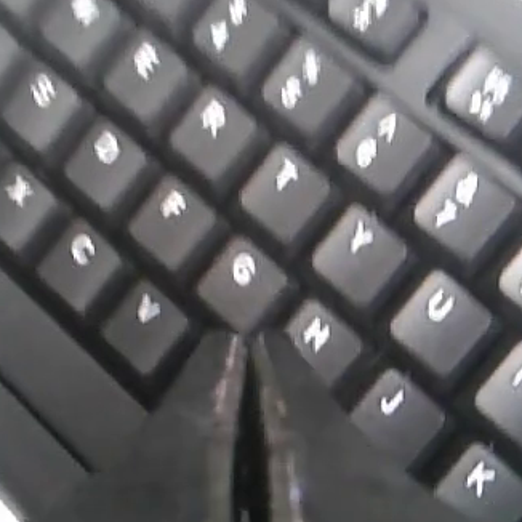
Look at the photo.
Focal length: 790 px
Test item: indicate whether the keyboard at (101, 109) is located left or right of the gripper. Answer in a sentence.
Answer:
To reach the keyboard at (101, 109), the hand has to go left.
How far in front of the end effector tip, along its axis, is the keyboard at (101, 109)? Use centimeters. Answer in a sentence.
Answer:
Counting only the direction the gripper points, the keyboard at (101, 109) is ahead of the jaw tips by 6.5 centimeters.
